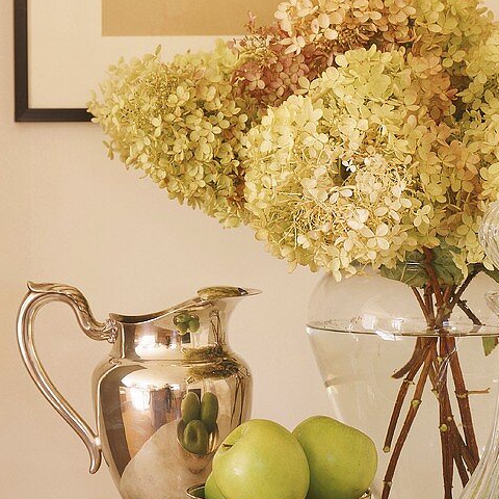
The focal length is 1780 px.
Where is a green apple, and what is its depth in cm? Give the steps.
Position in the image: (261, 466)
Edges: (217, 450), (307, 483)
Apparent span = sqrt((307 - 217)**2 + (483 - 450)**2) = 96 px
True span ~ 7.2 cm
Depth = focal length * true span / apparent span = 1780 * 7.2 / 96 = 133.5 cm
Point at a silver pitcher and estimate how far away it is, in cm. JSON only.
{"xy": [152, 403], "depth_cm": 148.3}
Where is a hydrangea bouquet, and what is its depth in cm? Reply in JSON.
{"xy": [432, 132], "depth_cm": 138.2}
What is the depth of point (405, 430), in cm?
147.6
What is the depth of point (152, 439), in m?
1.484
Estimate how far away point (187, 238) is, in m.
1.800
